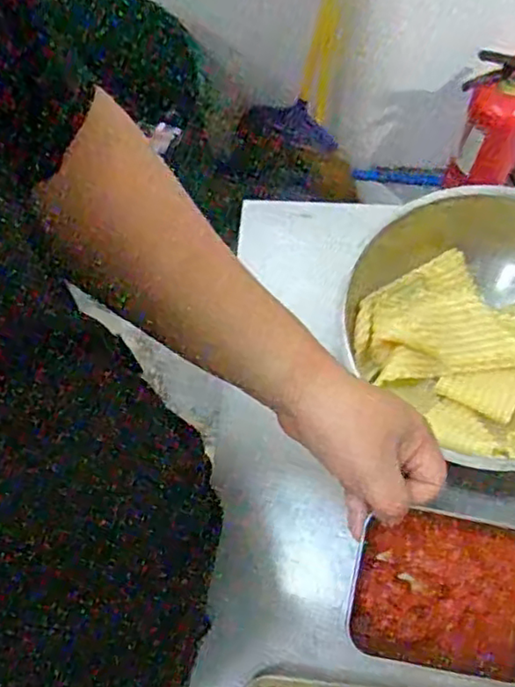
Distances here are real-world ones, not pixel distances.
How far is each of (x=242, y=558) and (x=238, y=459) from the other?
0.088m

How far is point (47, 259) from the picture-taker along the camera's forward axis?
359 millimetres

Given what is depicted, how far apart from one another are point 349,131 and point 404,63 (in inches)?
9.78

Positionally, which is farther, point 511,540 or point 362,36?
point 362,36

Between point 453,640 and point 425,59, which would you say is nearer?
point 453,640

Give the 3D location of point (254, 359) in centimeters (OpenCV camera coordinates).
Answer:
(-0.1, 1.2, 39.9)

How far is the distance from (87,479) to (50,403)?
0.053 m

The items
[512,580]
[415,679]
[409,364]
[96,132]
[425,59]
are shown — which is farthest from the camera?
[425,59]

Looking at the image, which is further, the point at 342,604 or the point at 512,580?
the point at 342,604

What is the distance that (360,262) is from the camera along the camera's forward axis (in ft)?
2.171

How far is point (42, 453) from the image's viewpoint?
0.389 metres

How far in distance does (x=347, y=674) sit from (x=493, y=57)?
37.71 inches

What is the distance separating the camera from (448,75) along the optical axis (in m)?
1.195

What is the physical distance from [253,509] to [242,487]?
22mm

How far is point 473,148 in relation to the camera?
4.183 ft

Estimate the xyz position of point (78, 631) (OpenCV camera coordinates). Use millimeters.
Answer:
(-114, 183, 391)

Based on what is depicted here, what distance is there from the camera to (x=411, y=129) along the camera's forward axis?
4.484 ft

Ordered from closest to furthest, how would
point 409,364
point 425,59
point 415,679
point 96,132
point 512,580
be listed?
1. point 96,132
2. point 512,580
3. point 415,679
4. point 409,364
5. point 425,59

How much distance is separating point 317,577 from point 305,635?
0.165 ft

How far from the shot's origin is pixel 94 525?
40.1cm

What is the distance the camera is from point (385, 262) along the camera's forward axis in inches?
26.07

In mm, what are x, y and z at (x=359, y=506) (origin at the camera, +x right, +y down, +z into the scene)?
(73, 116, 441)

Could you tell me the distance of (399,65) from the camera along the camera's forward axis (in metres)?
1.250
